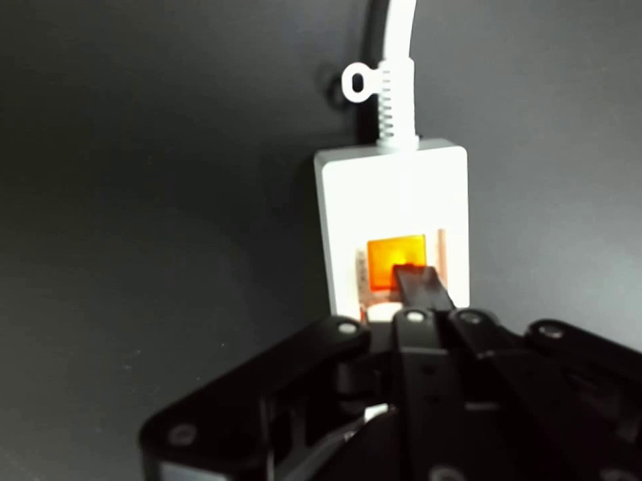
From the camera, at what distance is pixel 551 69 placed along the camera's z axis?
0.192 meters

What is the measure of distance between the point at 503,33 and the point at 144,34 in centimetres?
13.3

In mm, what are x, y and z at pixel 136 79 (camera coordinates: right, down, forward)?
(-67, -58, 179)

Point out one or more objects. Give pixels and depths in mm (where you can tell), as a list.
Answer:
- little white ring (369,80)
- switch (387,255): 170 mm
- white cable (399,26)
- ribbed collar (402,101): 166 mm

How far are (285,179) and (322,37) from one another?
5.4 centimetres

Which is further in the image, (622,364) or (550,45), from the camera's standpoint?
(550,45)

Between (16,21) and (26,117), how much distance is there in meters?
0.032

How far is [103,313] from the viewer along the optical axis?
20.5cm

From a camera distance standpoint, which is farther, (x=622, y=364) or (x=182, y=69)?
(x=182, y=69)

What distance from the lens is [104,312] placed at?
0.205 metres

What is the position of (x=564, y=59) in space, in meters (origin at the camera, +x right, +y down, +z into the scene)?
(0.096, -0.071, 0.191)

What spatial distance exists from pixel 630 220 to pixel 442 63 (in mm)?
111

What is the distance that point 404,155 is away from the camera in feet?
0.529

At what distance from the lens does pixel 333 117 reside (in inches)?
7.38

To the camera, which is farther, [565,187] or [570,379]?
[565,187]

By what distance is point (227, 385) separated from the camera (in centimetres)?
9.8

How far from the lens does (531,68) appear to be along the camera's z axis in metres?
0.191

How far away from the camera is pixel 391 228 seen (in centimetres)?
16.8
